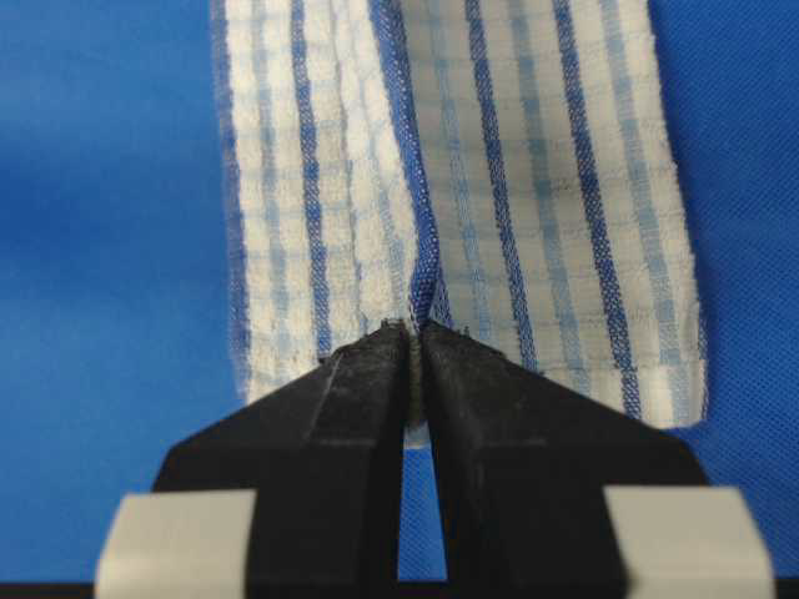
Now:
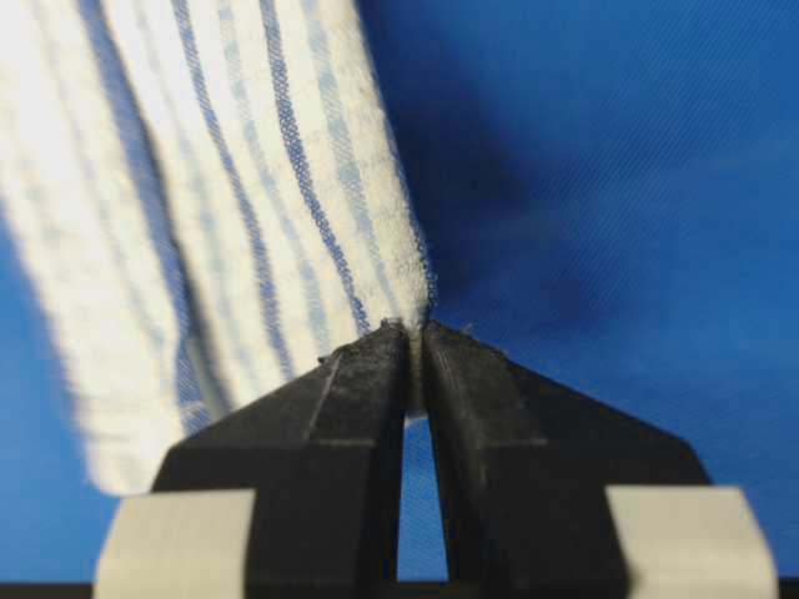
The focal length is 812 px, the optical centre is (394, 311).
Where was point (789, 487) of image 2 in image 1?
out of view
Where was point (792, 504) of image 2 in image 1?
out of view
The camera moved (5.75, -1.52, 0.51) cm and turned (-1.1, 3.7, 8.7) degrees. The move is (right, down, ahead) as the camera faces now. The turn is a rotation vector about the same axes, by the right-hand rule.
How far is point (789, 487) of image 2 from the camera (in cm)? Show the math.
Same point in image 1: out of view, so can't triangulate
Depth: about 21.3 cm
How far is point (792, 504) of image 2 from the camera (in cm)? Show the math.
Same point in image 1: out of view, so can't triangulate
Depth: about 21.3 cm
